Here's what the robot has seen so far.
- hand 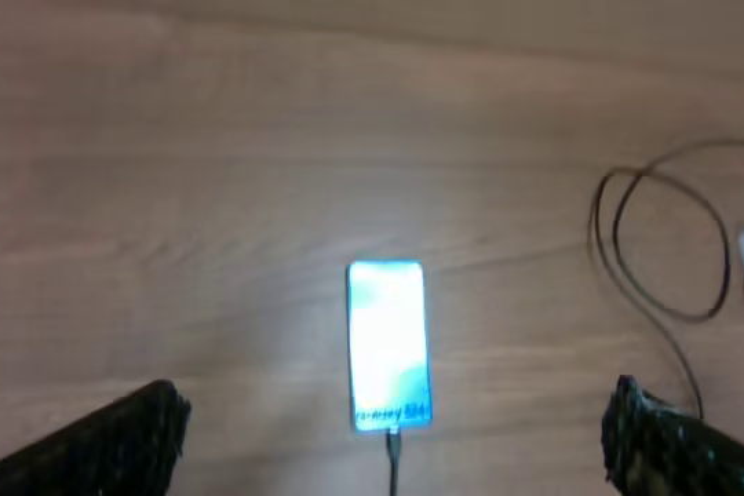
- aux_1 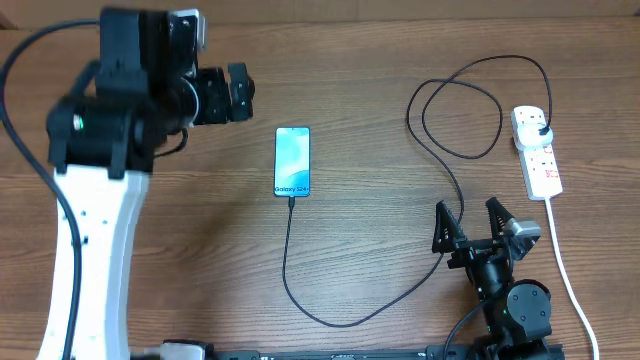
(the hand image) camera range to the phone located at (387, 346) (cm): 43.3
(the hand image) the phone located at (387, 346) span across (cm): 7.7
